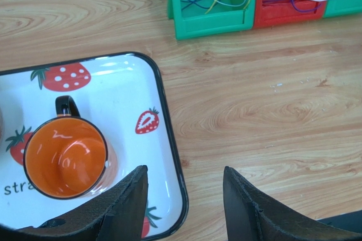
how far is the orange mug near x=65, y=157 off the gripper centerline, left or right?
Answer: Left: 16.1 cm.
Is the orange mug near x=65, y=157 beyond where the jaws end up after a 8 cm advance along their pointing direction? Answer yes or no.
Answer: Yes.
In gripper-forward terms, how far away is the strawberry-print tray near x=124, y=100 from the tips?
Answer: 21.1 cm.
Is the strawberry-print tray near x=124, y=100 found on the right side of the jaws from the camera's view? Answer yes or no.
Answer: No.
